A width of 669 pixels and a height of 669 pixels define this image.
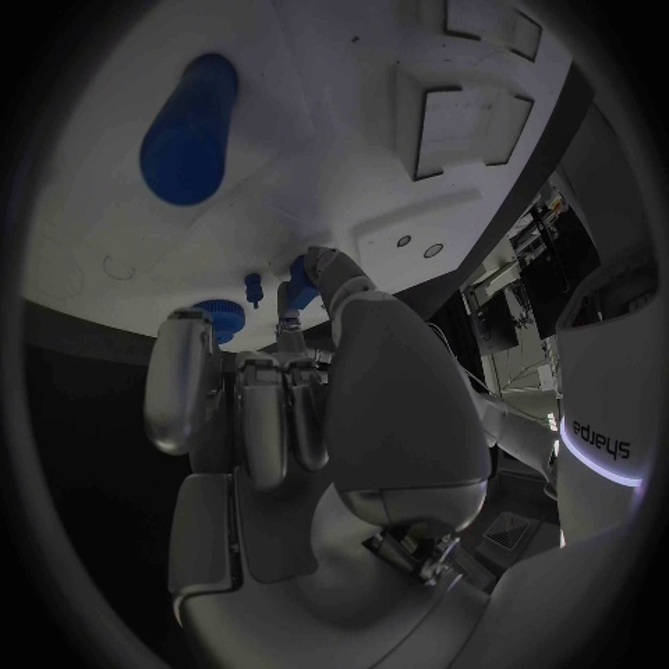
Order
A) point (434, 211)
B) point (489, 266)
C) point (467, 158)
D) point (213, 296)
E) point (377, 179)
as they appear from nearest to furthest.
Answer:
point (467, 158) → point (377, 179) → point (434, 211) → point (213, 296) → point (489, 266)

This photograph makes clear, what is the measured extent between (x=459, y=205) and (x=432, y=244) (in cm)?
4.5

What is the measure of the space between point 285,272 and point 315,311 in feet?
0.350

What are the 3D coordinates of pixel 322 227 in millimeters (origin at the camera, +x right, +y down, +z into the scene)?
(-5, -58, 120)

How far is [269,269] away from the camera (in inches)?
5.63

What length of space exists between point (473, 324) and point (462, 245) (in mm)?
1519

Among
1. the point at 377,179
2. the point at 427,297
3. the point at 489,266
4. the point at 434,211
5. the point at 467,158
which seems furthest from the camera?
the point at 489,266

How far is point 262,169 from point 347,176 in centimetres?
4.6

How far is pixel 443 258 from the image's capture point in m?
0.198

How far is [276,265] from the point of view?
5.18 inches

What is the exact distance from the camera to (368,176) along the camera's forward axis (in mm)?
92

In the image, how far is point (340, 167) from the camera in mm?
83

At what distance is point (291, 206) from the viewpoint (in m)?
0.098

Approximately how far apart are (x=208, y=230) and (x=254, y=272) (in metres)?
0.053

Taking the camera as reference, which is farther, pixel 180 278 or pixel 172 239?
pixel 180 278

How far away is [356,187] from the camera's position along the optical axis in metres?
0.097

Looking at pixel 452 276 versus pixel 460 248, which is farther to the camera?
pixel 452 276

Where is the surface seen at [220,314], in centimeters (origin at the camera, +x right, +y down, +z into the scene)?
(-9.9, -1.4, 15.2)

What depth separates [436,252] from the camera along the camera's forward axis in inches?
6.95

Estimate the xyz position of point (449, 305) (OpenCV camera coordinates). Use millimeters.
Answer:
(1002, -183, 1381)

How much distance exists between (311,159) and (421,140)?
5.1cm

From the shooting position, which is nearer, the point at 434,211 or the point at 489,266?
the point at 434,211

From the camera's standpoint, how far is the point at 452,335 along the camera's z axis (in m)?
1.360
